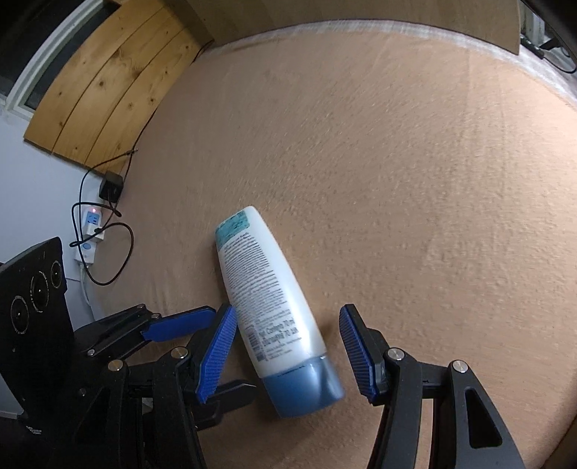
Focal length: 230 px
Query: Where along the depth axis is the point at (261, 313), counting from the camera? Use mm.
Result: Approximately 126mm
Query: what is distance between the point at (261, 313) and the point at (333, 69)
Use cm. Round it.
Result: Approximately 24cm
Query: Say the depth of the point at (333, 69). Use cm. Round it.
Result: Approximately 19cm
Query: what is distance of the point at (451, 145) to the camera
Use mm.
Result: Approximately 126mm
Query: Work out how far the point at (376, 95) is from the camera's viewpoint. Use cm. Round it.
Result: Approximately 16cm
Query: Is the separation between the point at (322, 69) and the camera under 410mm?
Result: Yes
